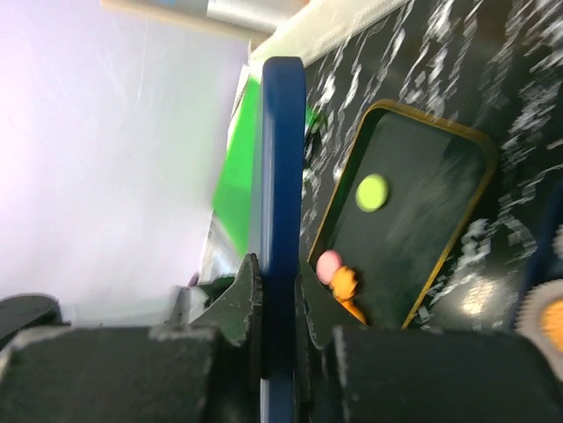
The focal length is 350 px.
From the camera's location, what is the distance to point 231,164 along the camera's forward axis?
0.757m

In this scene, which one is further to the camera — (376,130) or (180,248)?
(180,248)

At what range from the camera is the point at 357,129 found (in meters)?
0.451

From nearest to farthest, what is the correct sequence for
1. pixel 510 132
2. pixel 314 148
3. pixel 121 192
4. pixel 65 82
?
pixel 510 132
pixel 314 148
pixel 65 82
pixel 121 192

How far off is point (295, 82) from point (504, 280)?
0.326 meters

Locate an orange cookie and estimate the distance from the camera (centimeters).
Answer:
[345,284], 47.5 centimeters

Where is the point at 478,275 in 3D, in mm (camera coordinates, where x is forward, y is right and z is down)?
(347, 197, 61)

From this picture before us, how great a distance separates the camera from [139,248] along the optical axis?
81.7 centimetres

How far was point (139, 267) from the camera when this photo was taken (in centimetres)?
83.9

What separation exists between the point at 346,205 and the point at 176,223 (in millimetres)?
491

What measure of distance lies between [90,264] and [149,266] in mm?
133

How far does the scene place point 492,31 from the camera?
34.2 centimetres

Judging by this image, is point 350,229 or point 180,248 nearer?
point 350,229

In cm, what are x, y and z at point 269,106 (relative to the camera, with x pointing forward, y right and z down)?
(9.7, -0.4, -3.1)

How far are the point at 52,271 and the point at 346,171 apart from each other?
26.29 inches

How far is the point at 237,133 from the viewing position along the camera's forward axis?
2.420ft

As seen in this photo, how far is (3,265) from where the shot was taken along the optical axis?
682 millimetres

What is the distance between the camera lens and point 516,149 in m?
0.322
